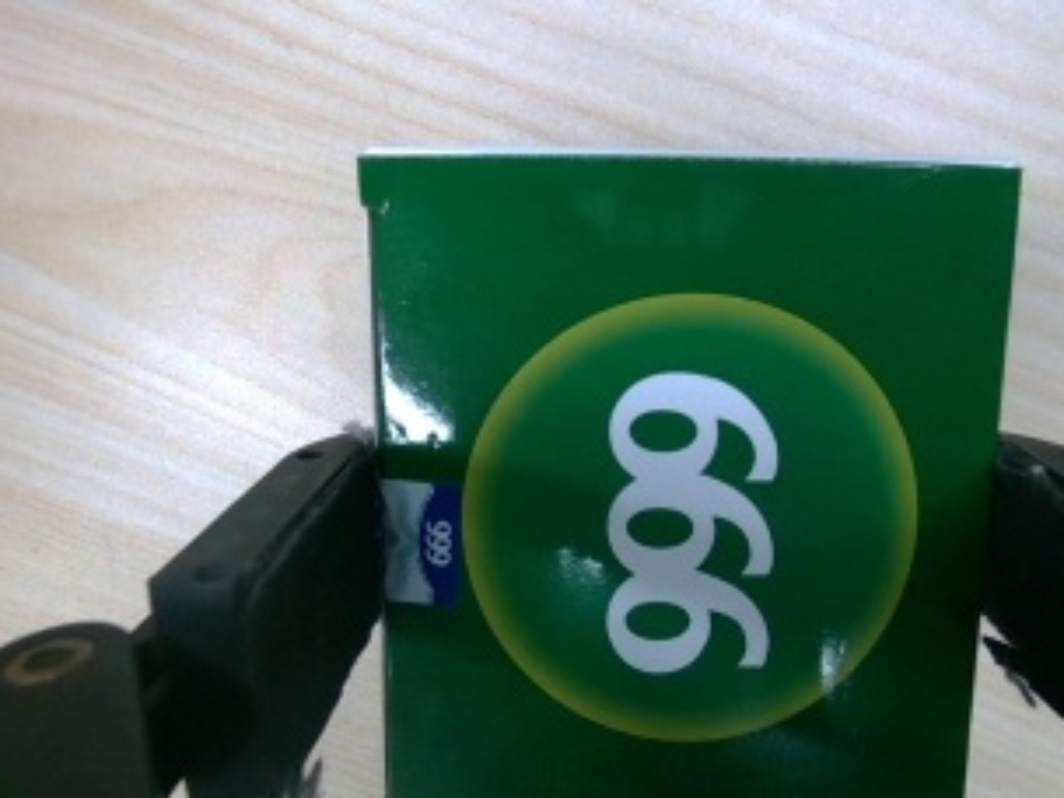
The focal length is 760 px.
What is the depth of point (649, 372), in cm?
8.1
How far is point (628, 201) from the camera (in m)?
0.077
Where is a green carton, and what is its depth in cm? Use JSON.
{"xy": [694, 334], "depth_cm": 8.0}
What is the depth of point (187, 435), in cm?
16.6
